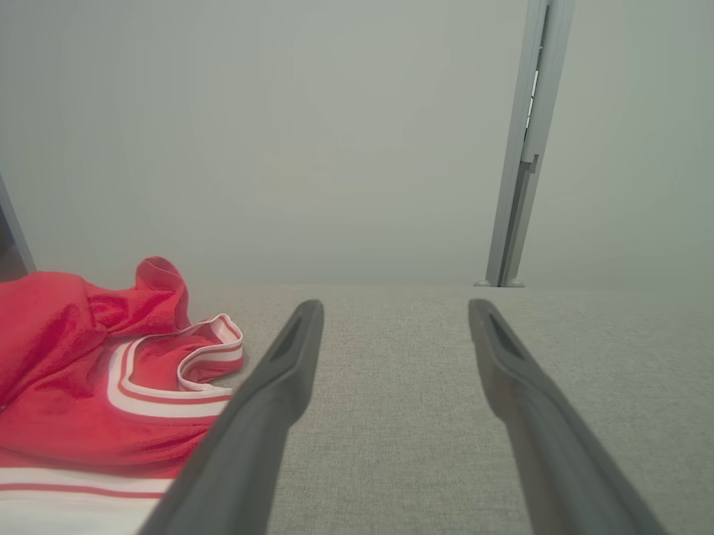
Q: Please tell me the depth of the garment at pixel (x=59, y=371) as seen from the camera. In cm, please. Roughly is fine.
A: The garment at pixel (x=59, y=371) sits about 24 centimeters away.
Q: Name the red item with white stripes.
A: A piece of clothing
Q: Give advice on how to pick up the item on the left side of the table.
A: Pinch a raised fold of the fabric gently and lift it slowly so it doesn't slip or snag.
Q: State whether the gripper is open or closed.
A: The gripper is open.
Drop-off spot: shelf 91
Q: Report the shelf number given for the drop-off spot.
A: Shelf 91
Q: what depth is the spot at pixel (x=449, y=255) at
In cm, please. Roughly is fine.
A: Looks like 72 centimeters.
